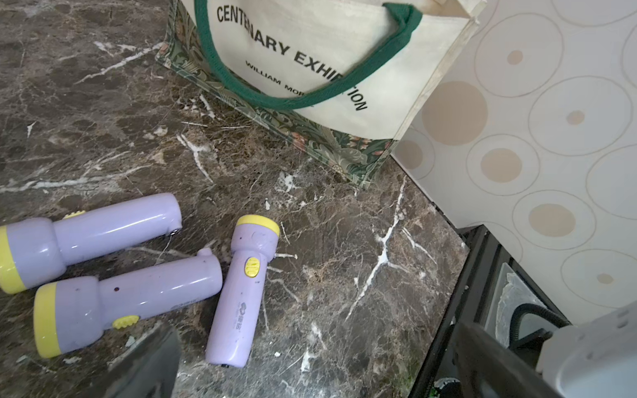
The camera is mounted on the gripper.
Quick one: depth of the worktop located at (52, 86) in cm?

28.5 cm.

camera to the surface at (200, 340) longer than camera to the surface at (167, 73)?

Nope.

The worktop located at (52, 86) from the surface at (167, 73), distance in cm?

11.7 cm.

Farther one, the surface at (433, 313) or the surface at (133, 214)?

The surface at (433, 313).

Find the distance between the surface at (515, 170) and the camera. Answer in cm.

45.4 cm.

